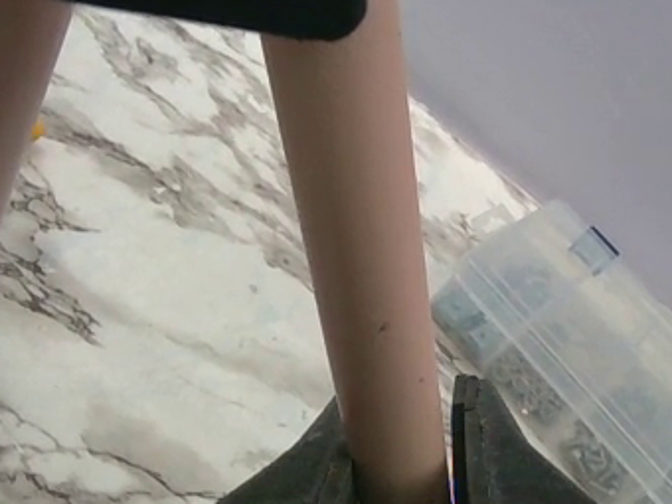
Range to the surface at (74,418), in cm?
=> Approximately 29.1 centimetres
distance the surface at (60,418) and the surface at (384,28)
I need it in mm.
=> Approximately 245 millimetres
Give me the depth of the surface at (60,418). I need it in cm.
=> Approximately 28.9 centimetres
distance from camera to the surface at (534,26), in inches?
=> Approximately 20.8 inches
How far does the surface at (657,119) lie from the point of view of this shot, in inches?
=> Approximately 20.4 inches
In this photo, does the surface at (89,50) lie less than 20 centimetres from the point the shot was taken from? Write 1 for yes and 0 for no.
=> 0
